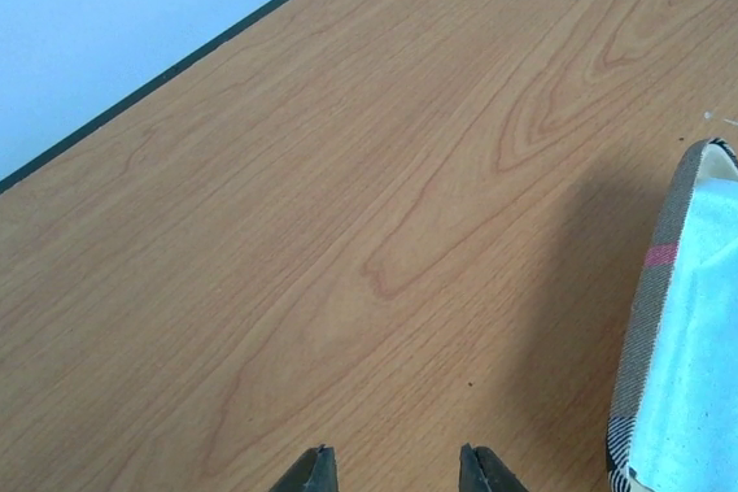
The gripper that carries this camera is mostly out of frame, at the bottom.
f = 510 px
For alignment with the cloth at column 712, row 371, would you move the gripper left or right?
right
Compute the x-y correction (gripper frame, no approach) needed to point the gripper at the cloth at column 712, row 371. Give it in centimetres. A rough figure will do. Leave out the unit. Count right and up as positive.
[12, -4]
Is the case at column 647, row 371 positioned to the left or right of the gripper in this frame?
right
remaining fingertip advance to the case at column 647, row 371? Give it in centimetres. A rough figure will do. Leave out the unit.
6
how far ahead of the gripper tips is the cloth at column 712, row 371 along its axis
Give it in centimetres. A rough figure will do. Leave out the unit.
9
